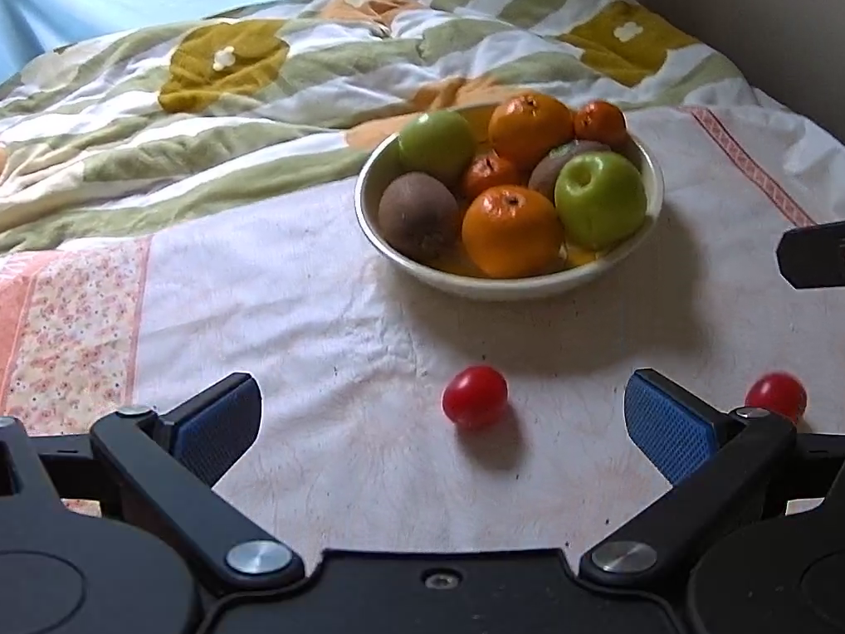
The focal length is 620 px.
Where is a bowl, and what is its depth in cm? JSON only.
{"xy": [384, 167], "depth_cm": 43.0}
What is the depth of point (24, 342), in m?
0.375
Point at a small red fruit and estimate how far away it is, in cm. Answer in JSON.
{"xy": [476, 395], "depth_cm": 29.1}
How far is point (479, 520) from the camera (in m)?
0.264
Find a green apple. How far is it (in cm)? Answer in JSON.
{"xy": [601, 189], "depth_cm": 32.7}
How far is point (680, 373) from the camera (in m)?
0.309
